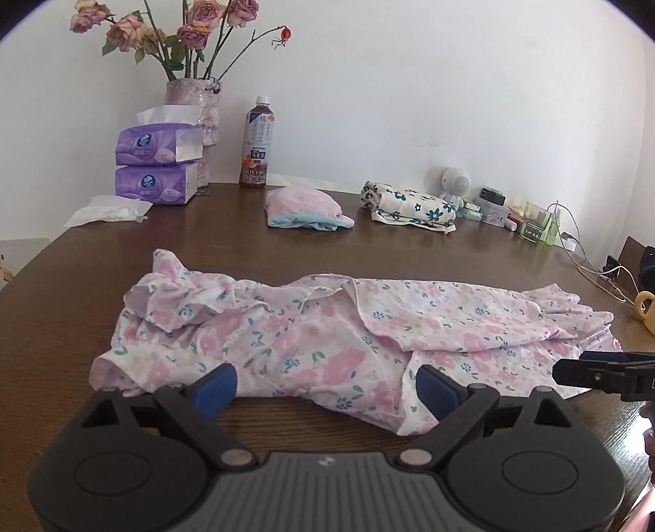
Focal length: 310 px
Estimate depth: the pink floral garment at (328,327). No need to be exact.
Approx. 8 inches
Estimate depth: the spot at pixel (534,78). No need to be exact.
Approx. 25 inches
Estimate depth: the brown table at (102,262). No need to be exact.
Approx. 11 inches
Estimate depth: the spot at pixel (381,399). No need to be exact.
Approx. 6 inches
